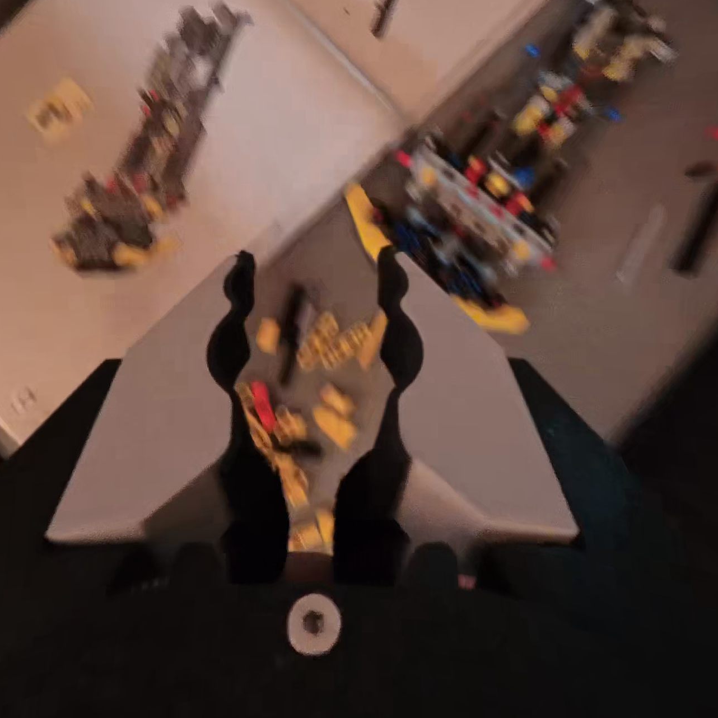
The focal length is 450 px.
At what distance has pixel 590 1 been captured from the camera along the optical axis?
0.878 feet

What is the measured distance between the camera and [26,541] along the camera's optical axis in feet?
0.198

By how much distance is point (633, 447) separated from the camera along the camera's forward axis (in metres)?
0.268

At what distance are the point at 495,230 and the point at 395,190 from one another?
0.060 m

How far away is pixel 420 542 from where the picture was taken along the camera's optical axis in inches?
3.10

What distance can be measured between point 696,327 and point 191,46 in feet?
1.085

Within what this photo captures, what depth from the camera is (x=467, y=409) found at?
8.6 cm

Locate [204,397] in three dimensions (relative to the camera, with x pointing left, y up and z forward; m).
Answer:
(0.029, -0.007, 0.083)

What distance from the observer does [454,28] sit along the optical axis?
262 mm

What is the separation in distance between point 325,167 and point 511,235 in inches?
4.13

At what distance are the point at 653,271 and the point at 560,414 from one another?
24.8cm

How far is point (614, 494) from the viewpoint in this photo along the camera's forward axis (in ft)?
0.244

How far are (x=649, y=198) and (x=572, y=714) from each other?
1.024 ft

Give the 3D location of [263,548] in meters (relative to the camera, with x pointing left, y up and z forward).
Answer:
(0.050, -0.093, 0.237)

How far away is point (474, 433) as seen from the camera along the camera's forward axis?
0.081 m

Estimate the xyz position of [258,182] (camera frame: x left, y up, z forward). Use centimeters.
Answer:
(5.5, 9.7, 23.1)

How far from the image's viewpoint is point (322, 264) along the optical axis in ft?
0.813

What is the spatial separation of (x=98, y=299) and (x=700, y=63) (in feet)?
1.309
